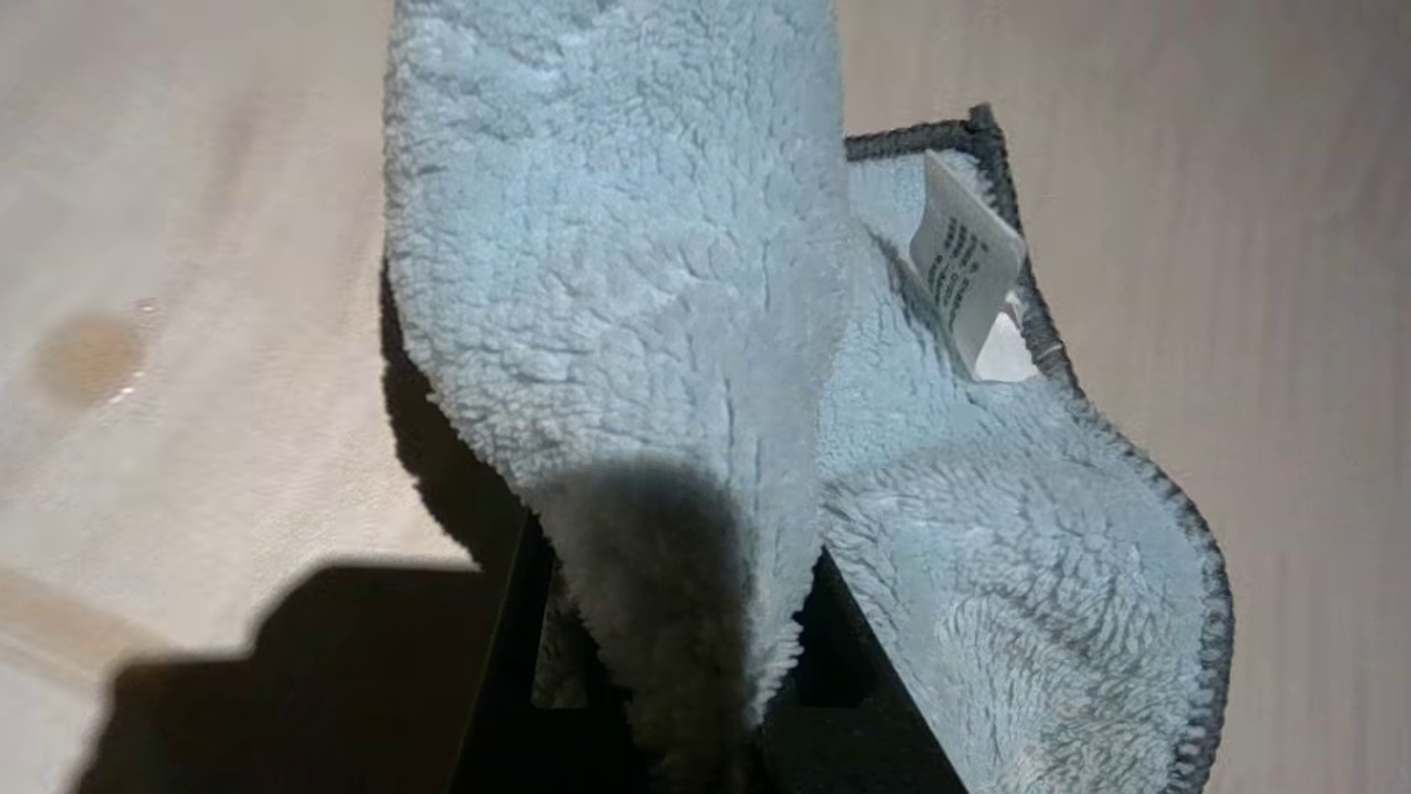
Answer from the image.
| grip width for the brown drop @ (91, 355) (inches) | 0.6 |
